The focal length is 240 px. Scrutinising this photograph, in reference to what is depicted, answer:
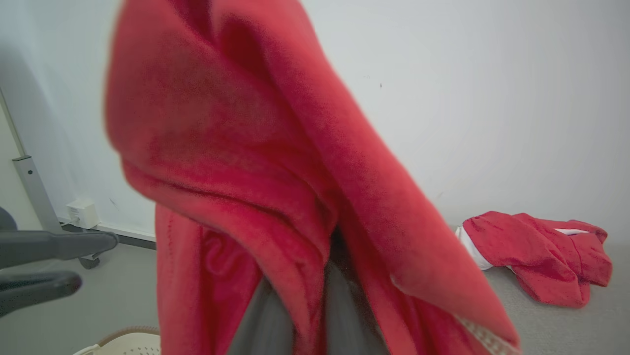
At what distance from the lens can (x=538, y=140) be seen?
50.2cm

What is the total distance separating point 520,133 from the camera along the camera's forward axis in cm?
50.5

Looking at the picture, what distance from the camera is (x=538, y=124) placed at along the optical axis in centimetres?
49.0

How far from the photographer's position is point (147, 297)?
0.707m

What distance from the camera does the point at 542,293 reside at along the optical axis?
270 millimetres

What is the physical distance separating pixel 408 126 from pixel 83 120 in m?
0.980

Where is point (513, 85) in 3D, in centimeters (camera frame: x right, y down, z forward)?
(41.3, -22.9, 47.4)

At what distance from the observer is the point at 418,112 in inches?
21.00

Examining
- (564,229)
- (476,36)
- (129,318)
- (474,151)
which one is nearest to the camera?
(564,229)

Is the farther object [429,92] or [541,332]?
[429,92]

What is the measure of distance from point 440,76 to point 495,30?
12.4cm

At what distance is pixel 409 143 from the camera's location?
1.856 ft

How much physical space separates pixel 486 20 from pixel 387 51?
192 mm

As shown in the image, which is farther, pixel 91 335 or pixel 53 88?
pixel 53 88

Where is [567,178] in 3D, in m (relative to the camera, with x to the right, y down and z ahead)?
(0.584, -0.041, 0.518)

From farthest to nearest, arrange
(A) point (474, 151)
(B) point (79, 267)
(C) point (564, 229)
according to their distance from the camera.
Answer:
(B) point (79, 267) > (A) point (474, 151) > (C) point (564, 229)

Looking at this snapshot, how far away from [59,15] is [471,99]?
3.608 feet

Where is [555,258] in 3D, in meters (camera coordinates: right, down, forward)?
(0.286, 0.073, 0.266)

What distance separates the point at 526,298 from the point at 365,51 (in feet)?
1.696

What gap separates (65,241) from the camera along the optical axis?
0.129 metres

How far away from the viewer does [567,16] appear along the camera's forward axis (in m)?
0.405

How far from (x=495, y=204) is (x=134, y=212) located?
44.72 inches
